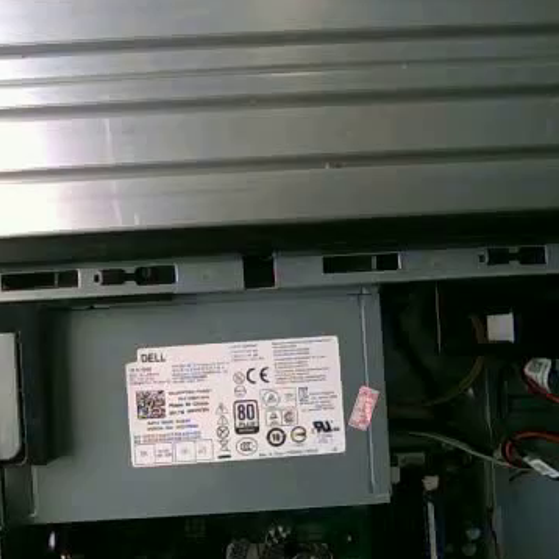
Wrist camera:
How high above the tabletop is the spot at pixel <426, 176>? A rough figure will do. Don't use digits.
Zero centimetres.
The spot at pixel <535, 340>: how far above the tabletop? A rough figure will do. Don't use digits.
Six centimetres.
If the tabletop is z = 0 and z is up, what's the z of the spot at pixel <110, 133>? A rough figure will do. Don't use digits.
Zero centimetres.
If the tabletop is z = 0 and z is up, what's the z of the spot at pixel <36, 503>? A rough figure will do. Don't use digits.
Fifteen centimetres.
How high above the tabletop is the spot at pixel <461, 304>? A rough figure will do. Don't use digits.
Fifteen centimetres.
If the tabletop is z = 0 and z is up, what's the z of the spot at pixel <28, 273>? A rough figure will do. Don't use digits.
Sixteen centimetres.
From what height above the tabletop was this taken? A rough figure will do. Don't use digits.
Thirty-eight centimetres.
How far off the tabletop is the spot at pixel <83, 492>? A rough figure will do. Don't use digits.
Fifteen centimetres.
